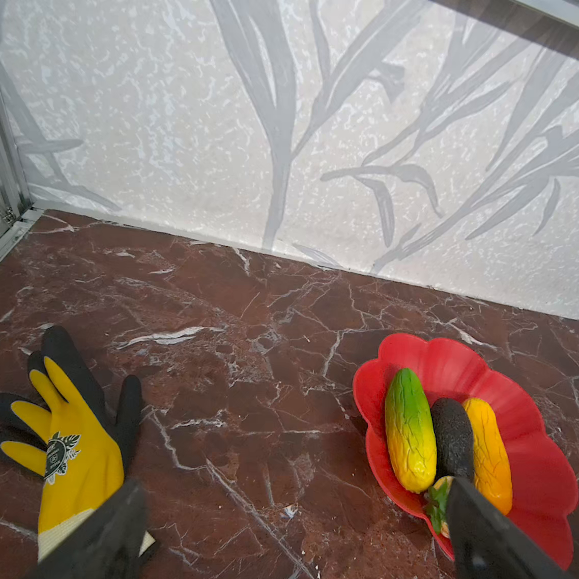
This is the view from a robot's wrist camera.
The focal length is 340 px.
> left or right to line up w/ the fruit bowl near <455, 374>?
Right
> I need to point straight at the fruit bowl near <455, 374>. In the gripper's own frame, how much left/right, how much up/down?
Right 22 cm, then down 20 cm
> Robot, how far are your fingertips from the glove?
Approximately 27 cm
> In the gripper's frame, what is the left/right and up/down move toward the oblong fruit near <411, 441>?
Right 12 cm, then down 19 cm
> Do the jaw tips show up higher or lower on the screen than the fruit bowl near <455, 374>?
Lower
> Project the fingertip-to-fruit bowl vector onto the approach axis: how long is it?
Approximately 31 cm
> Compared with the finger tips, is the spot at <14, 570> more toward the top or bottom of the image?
Bottom
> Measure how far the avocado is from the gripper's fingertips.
Approximately 34 cm
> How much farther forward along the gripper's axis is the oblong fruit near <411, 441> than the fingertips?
Approximately 19 cm
